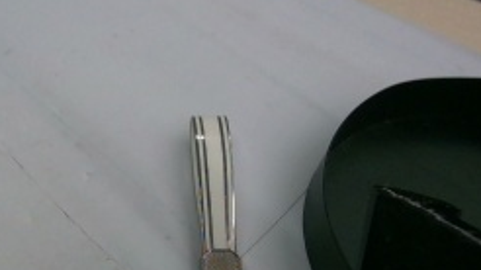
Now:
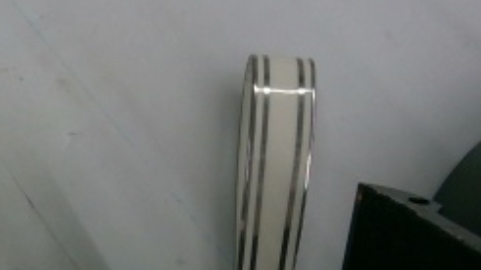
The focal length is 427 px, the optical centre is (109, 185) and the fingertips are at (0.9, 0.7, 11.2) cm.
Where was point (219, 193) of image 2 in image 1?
[185, 197]
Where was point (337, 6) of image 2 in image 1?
[237, 92]
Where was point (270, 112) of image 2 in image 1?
[207, 148]
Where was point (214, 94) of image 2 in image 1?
[173, 144]
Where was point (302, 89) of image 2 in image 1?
[222, 133]
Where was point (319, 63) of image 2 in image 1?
[230, 118]
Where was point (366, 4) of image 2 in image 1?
[253, 90]
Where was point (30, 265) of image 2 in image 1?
[70, 251]
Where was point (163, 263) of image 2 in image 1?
[157, 239]
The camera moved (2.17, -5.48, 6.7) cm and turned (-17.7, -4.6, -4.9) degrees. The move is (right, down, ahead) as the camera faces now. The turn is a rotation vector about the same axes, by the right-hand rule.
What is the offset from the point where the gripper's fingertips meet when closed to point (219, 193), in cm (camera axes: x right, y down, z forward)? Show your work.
Same point in image 1: (185, 197)
Lens distortion: small
Corrected for the turn = (185, 197) rotated by (17.7, 4.6, 4.9) degrees = (229, 69)
Disparity in y = 69 − 193 = -124 px
Pixels from centre = 69 − 185 = -116 px
Depth = (focal length × move down − pixels from centre × move ahead) ÷ disparity = (427 × (-5.48) − (-116) × 6.7) ÷ (-124) = (-2339.96 − (-777.2)) ÷ (-124) = -1562.76 ÷ (-124) = 12.6 cm
Right of the camera = (x − centre x) × depth ÷ focal length = (219 − 109) × 12.6 ÷ 427 = 3.2 cm
Down from the camera = (y − centre y) × depth ÷ focal length = (193 − 185) × 12.6 ÷ 427 = 0.2 cm
From the fingertips = (right, down, depth) − fingertips = (3.2, 0.2, 12.6) − (0.9, 0.7, 11.2) = (2.3, -0.5, 1.4) cm
Between the fingers? maybe
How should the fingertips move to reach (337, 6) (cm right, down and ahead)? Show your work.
Same point in image 1: (237, 92)
Lens distortion: small
Corrected for the turn = (237, 92) rotated by (17.7, 4.6, 4.9) degrees = (310, -51)
Disparity in y = -51 − 6 = -57 px
Pixels from centre = -51 − 185 = -236 px
Depth = (focal length × move down − pixels from centre × move ahead) ÷ disparity = (427 × (-5.48) − (-236) × 6.7) ÷ (-57) = (-2339.96 − (-1581.2)) ÷ (-57) = -758.76 ÷ (-57) = 13.3 cm
Right of the camera = (x − centre x) × depth ÷ focal length = (337 − 109) × 13.3 ÷ 427 = 7.1 cm
Down from the camera = (y − centre y) × depth ÷ focal length = (6 − 185) × 13.3 ÷ 427 = -5.6 cm
From the fingertips = (right, down, depth) − fingertips = (7.1, -5.6, 13.3) − (0.9, 0.7, 11.2) = (6.2, -6.3, 2.1) cm
Between the fingers? no
